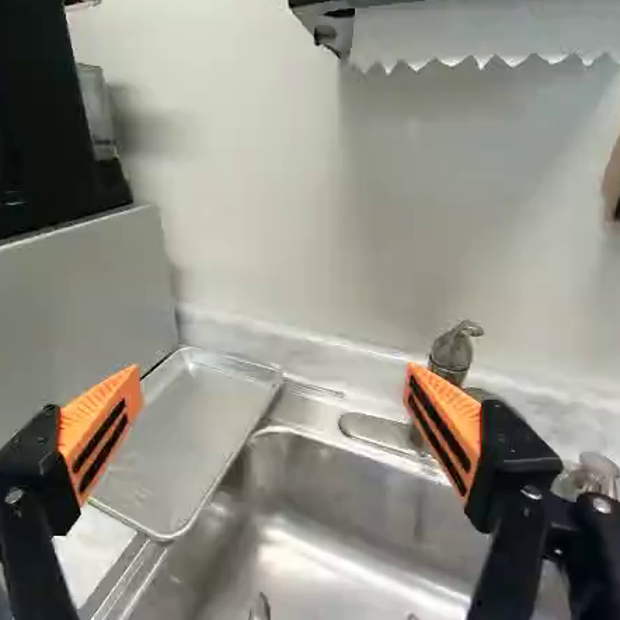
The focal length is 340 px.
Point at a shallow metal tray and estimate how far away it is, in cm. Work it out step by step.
Position in the image: (208, 399)
Opposite edges: (127, 523), (228, 356)
Size in the image = sqrt((228 - 127)^2 + (523 - 356)^2) = 195 px
Actual size ≈ 31.8 cm
Depth = focal length * actual size / size in the image = 340 * 31.8 / 195 = 55.4 cm
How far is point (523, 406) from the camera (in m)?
0.502
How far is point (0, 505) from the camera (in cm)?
10.0
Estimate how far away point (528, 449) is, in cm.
11.1
